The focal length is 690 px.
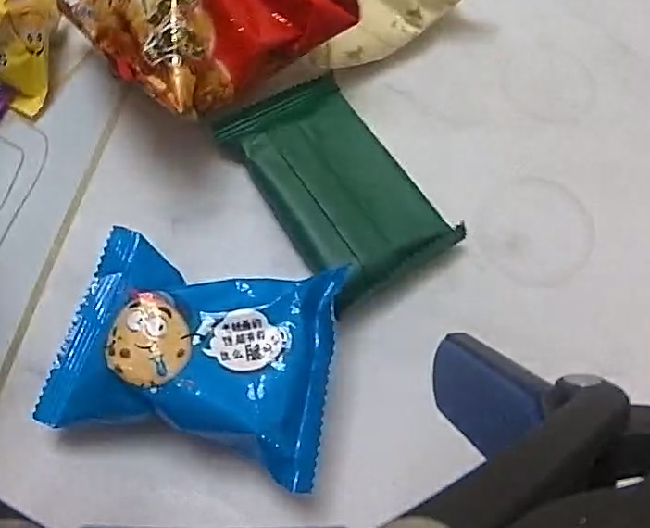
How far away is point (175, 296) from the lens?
0.196 meters

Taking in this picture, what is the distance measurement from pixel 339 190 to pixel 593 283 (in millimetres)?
99

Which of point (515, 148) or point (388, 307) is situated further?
point (515, 148)

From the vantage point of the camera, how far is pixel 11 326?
226mm

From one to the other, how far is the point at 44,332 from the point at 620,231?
0.214 meters

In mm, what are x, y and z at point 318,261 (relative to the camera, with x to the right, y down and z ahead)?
(-2, -1, 230)

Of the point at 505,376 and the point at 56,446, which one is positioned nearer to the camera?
the point at 505,376

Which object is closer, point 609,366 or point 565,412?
point 565,412

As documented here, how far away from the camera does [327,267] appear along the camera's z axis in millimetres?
227

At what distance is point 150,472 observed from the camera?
0.679ft

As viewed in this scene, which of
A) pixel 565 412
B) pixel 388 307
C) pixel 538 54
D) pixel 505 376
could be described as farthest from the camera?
pixel 538 54

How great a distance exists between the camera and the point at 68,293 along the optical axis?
0.765ft

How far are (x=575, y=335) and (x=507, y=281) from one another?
0.031m

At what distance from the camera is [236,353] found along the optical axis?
192mm

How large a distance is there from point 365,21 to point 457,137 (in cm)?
5.9

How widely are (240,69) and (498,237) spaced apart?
0.366 feet

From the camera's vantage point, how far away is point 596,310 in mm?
233

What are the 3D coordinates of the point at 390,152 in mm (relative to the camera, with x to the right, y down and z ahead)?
(25, -42, 260)

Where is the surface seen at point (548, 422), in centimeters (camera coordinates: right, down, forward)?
(2.9, 2.1, 8.4)

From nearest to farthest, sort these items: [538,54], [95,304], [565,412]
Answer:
[565,412]
[95,304]
[538,54]

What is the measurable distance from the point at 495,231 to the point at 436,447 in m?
0.081

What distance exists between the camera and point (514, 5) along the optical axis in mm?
296

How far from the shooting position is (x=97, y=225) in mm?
245
